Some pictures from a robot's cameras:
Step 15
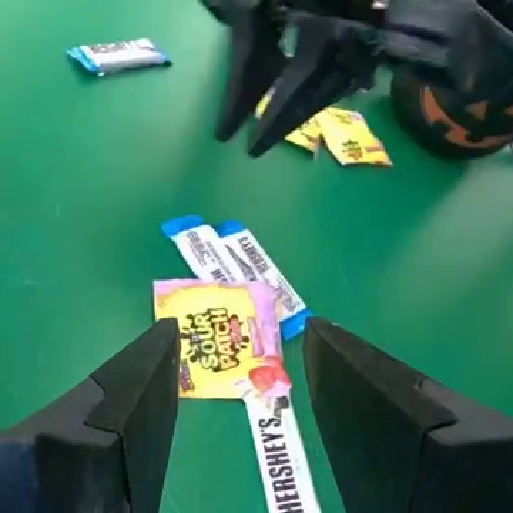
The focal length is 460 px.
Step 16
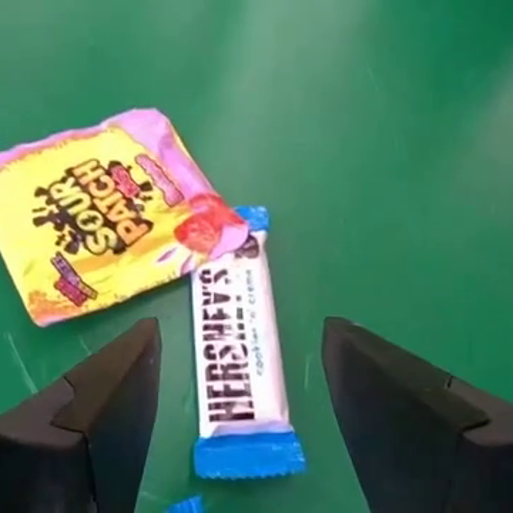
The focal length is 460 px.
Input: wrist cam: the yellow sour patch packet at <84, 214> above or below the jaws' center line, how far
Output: Roughly 0.6 inches up.
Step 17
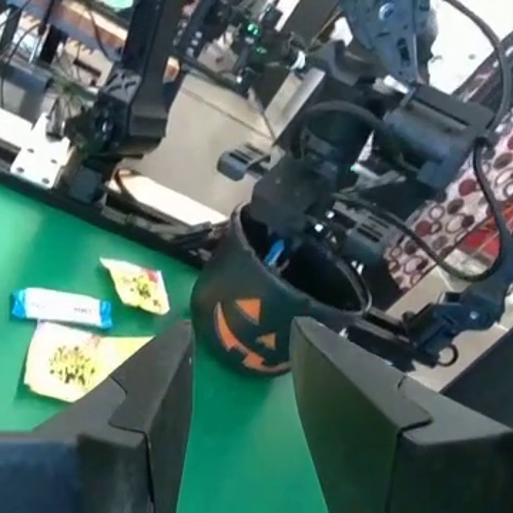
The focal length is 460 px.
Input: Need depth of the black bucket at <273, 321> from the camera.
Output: That's 17.2 inches.
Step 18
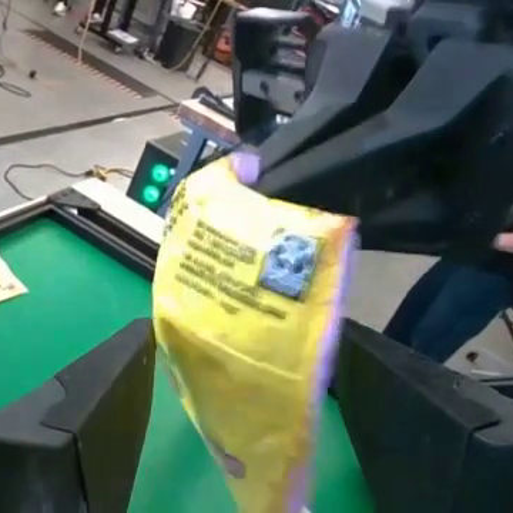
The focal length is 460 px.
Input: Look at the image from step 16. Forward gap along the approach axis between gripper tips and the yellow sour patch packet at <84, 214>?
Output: The yellow sour patch packet at <84, 214>: 2.3 inches.
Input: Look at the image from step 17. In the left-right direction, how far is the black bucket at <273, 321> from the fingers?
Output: Estimate: 2.1 inches right.
